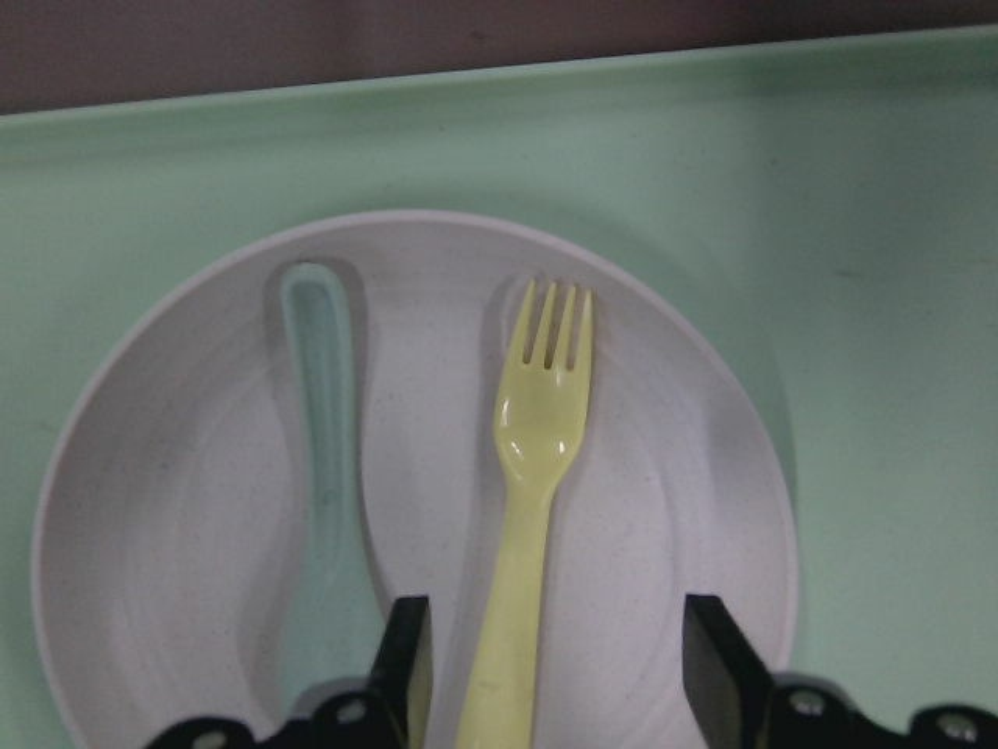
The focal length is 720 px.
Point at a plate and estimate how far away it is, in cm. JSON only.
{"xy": [167, 531], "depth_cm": 20.4}
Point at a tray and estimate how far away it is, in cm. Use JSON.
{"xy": [799, 191], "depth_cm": 20.7}
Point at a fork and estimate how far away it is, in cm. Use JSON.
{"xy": [541, 401], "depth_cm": 20.1}
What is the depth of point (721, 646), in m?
0.131
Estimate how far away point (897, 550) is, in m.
0.222
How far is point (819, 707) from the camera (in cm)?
10.7
